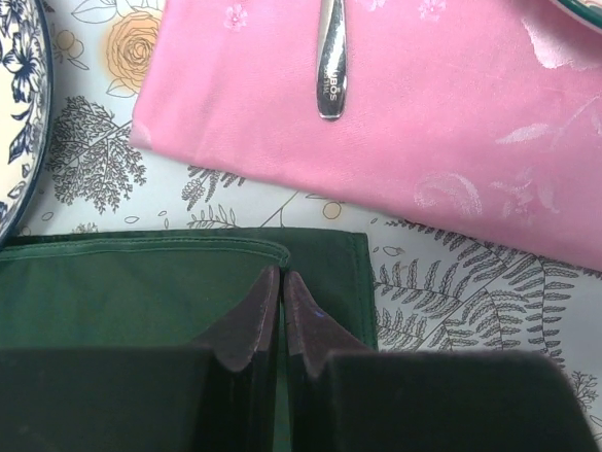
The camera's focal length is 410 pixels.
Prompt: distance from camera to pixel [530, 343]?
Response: 181 mm

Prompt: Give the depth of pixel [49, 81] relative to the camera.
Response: 180 mm

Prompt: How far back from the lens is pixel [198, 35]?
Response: 186 mm

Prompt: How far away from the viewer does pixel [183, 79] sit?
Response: 188 mm

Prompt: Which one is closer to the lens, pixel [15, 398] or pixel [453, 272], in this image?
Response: pixel [15, 398]

